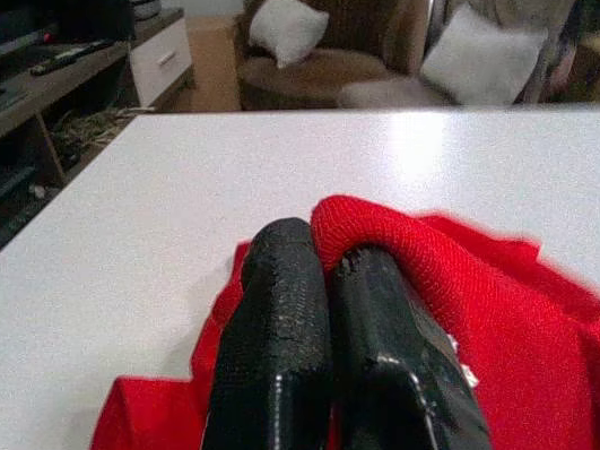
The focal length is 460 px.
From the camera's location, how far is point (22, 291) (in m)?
0.337

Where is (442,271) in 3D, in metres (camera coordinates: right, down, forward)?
(0.025, 0.008, 0.081)

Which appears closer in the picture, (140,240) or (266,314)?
(266,314)

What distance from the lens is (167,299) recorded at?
320mm

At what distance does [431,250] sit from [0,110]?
3.616ft

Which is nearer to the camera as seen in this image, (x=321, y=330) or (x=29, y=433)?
(x=321, y=330)

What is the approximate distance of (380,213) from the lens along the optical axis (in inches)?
3.28

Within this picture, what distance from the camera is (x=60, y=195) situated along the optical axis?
0.459 m

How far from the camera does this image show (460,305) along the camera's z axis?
0.083 metres

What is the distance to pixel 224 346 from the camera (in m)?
0.067

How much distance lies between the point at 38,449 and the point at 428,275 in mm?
239

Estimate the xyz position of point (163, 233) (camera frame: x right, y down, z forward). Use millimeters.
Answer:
(-115, 7, 386)

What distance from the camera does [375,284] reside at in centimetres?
7.2

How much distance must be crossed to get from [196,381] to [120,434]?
42 millimetres

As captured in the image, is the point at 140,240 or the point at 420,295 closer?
the point at 420,295

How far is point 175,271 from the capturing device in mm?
344

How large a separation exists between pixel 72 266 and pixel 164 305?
0.098m

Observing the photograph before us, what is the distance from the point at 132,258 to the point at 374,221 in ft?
1.034

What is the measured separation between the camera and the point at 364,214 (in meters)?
0.083

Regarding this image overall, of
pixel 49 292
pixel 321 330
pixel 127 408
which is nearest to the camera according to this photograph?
pixel 321 330

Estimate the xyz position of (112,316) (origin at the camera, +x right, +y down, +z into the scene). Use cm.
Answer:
(-12.7, 6.2, 30.9)

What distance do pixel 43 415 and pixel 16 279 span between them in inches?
5.64

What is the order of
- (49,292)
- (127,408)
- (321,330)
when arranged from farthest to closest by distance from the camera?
(49,292) → (127,408) → (321,330)
